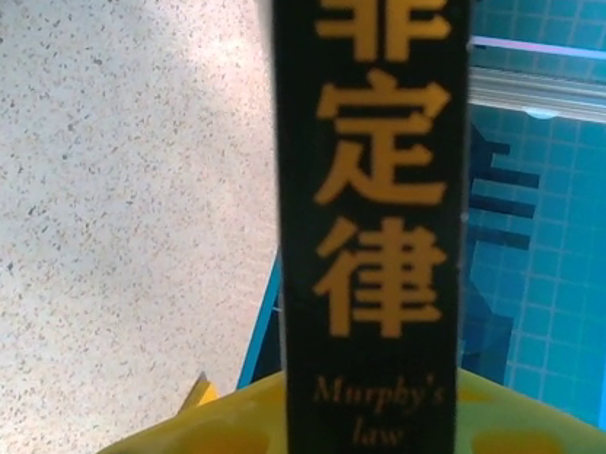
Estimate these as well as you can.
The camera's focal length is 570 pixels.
Prompt: delta depth the spot at (x=509, y=170) vs the spot at (x=155, y=421)?
[A] 57 mm
[B] 226 mm
[C] 113 mm
[D] 29 mm
Response: B

Prompt: Please tell me the depth of the spot at (x=429, y=127) as seen from the camera.
[A] 21 mm
[B] 44 mm
Response: B

Prompt: The spot at (x=134, y=405) — depth?
[A] 281 mm
[B] 166 mm
[C] 475 mm
Response: C

Prompt: How much distance separates the camera from the spot at (x=137, y=397)?
[A] 477 mm
[B] 885 mm
Response: A

Prompt: Give me the range from the camera to the spot at (x=142, y=221).
[A] 431 mm
[B] 622 mm
Response: A

Prompt: Find the depth of the spot at (x=35, y=268).
[A] 181 mm
[B] 343 mm
Response: B

Prompt: So how far is the spot at (x=134, y=405) from the spot at (x=509, y=170)?
[A] 245 mm
[B] 113 mm
[C] 1156 mm
[D] 532 mm
Response: D

Prompt: Find the distance between the spot at (x=429, y=127) and the spot at (x=155, y=421).
[A] 516 mm
[B] 742 mm
Response: A

